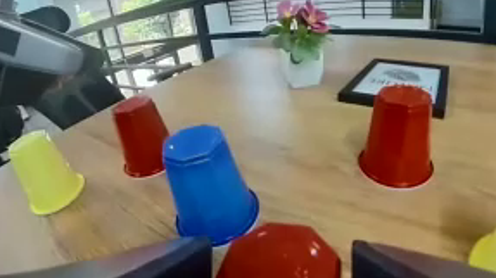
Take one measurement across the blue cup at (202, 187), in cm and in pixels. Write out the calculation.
Physical span ≈ 5.3 cm
Edges: (175, 201), (238, 169)
Apparent span = √((238 − 175)² + (201 − 169)²) = 71 px
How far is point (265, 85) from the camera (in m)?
0.491
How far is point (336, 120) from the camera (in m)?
0.343
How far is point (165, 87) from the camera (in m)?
0.566
